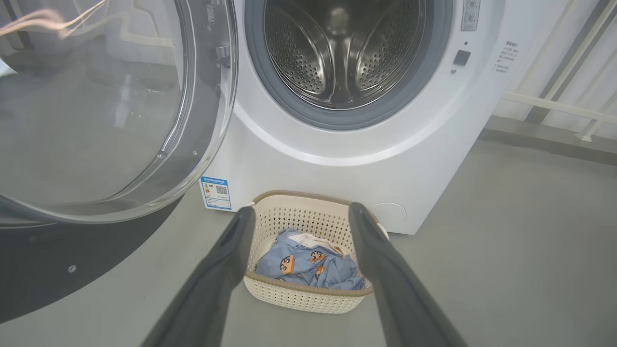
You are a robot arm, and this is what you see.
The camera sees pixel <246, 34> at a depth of 0.368 m.
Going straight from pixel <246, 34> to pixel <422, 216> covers 0.537 m.
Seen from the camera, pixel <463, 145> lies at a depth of 0.451 m.
